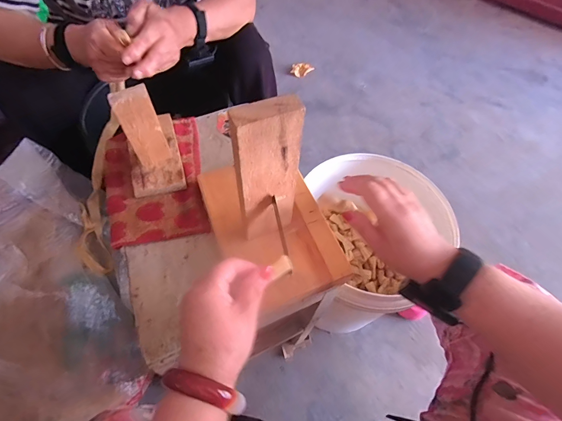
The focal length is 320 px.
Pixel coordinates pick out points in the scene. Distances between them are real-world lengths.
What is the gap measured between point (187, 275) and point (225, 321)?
0.143 m

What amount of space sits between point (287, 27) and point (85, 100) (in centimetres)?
98.6

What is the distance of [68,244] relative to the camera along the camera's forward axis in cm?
57.9

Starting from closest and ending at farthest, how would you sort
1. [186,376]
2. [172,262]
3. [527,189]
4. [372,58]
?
[186,376] → [172,262] → [527,189] → [372,58]

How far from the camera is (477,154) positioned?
1.119 meters

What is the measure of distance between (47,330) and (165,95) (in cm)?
57.0

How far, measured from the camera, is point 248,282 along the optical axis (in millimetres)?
308

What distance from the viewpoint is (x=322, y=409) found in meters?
0.708

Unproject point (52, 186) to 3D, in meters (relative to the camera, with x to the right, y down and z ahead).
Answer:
(-0.394, -0.040, 0.552)

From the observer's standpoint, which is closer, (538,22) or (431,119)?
(431,119)

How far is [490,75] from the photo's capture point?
131.1 centimetres

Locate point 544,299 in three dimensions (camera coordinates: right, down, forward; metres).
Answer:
(0.244, 0.082, 0.306)

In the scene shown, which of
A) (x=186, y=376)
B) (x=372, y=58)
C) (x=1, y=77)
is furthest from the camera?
(x=372, y=58)

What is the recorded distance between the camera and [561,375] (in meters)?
0.292

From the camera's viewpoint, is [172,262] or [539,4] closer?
[172,262]

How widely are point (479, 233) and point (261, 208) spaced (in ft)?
2.825

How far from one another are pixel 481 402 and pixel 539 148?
1.078 metres

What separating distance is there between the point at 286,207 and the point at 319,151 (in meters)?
0.756

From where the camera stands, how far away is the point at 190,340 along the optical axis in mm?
273

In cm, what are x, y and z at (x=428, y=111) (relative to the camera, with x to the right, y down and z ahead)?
(53.1, -35.8, 118.6)

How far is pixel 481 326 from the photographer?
0.324 m

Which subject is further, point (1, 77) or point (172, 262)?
point (1, 77)

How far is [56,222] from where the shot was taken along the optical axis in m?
0.584
